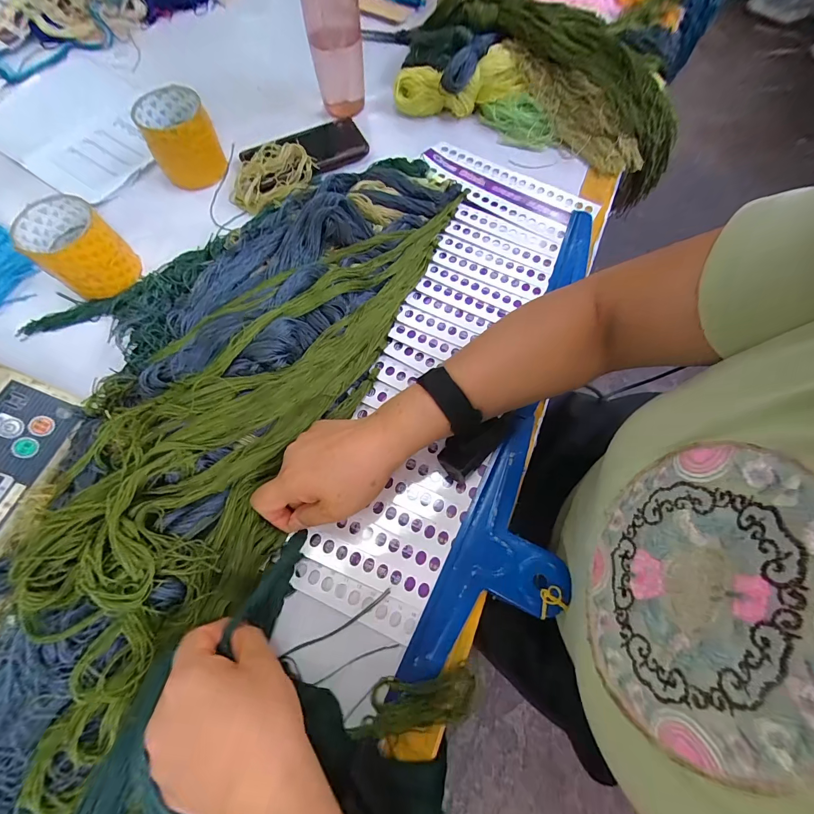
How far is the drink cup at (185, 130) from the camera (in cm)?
49.8
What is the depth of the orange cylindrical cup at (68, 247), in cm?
43.2
